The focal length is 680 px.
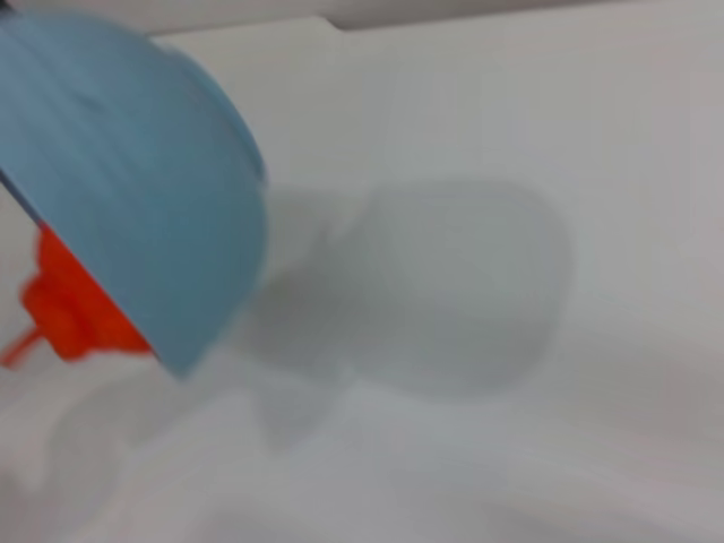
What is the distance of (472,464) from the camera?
30.5cm

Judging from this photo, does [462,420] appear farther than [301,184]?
No

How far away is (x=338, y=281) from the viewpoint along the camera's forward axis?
16.06 inches

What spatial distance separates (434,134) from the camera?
0.43 m

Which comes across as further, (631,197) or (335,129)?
(335,129)

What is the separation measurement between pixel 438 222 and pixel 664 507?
190mm

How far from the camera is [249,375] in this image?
0.41 m

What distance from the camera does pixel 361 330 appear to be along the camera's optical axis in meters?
0.38

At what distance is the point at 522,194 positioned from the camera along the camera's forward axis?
369 millimetres

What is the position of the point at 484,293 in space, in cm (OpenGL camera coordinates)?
(5.9, -1.0, -34.9)

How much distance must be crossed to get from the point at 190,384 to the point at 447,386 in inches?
7.09

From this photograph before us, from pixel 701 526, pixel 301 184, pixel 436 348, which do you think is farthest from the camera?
pixel 301 184

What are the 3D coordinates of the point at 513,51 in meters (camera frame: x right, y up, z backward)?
(0.089, 0.139, -0.431)

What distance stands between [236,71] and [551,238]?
0.37m

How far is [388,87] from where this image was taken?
48.0 centimetres

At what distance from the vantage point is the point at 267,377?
0.40m

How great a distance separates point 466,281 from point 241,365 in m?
0.15

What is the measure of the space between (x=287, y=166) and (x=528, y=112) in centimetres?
18.1

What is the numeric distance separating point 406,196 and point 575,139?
0.10 metres

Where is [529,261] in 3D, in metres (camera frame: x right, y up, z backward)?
(0.080, 0.006, -0.344)

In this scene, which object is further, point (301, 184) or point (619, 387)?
point (301, 184)

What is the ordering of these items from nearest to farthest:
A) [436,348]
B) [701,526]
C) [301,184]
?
[701,526]
[436,348]
[301,184]

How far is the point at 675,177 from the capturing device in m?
0.33
